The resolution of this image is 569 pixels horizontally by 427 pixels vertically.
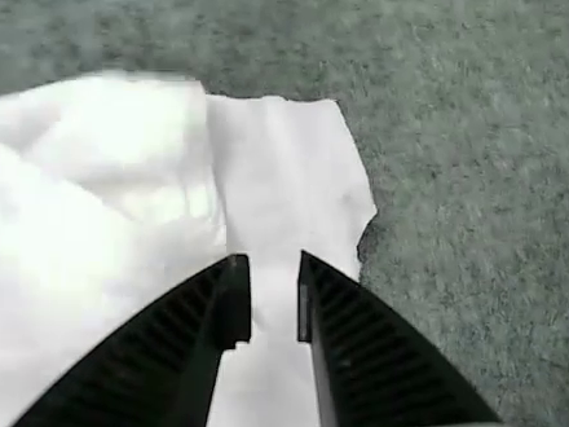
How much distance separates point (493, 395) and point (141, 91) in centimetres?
17.1

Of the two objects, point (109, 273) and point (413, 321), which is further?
point (413, 321)

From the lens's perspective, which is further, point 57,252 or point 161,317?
point 57,252

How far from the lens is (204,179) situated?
203 millimetres

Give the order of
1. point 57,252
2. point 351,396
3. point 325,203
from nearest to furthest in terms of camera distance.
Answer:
point 351,396 < point 57,252 < point 325,203

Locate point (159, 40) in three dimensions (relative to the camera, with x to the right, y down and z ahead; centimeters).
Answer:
(-4.5, -6.2, 20.6)

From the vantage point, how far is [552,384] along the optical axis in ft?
0.783

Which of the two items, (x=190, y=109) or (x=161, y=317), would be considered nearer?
(x=161, y=317)

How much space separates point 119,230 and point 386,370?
0.121m

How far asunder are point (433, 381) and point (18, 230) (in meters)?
0.138

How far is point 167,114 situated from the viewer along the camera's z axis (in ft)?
0.664

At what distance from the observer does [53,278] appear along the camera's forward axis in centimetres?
18.1

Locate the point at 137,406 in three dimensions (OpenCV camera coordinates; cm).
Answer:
(-2.1, 2.8, 8.7)

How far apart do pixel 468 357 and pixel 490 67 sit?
4.87 inches

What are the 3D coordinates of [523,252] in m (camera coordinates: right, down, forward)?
(0.098, 0.016, 0.245)

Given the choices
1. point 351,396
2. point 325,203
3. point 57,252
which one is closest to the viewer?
point 351,396

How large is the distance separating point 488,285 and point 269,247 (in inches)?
3.61

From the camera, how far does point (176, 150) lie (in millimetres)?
201

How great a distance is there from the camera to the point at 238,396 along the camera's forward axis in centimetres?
19.6

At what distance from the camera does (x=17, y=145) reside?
0.603 feet

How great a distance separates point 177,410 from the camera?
89 millimetres

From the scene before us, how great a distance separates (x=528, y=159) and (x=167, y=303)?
0.196 m

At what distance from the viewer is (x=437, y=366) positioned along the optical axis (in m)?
0.095
